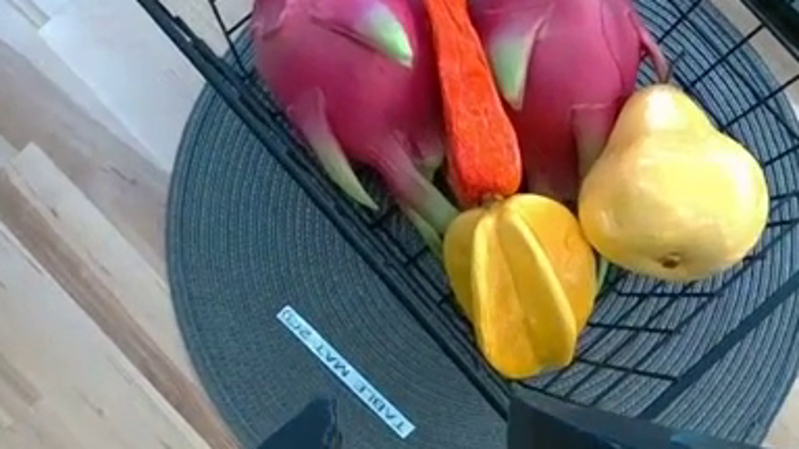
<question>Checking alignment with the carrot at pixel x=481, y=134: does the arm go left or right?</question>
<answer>Right</answer>
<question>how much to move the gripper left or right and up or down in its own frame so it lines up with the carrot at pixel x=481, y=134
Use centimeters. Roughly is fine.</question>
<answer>4 cm right and 2 cm up</answer>
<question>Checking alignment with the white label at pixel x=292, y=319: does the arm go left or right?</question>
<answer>Left</answer>
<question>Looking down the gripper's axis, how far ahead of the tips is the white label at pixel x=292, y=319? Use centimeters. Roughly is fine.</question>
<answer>26 cm</answer>
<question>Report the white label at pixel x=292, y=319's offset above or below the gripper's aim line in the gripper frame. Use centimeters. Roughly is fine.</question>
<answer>8 cm down</answer>
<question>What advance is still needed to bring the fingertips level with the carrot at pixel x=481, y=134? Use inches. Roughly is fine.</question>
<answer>8 in</answer>
